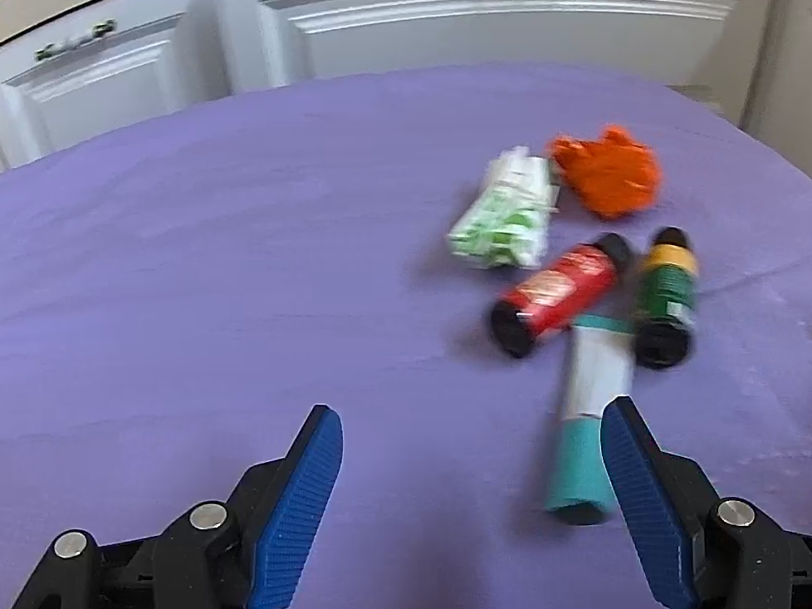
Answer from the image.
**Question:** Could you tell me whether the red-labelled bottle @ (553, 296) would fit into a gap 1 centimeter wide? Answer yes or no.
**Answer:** no

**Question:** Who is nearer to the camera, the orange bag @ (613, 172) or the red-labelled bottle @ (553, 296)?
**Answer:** the red-labelled bottle

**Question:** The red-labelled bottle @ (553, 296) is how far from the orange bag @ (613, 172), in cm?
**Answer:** 8.9 centimeters

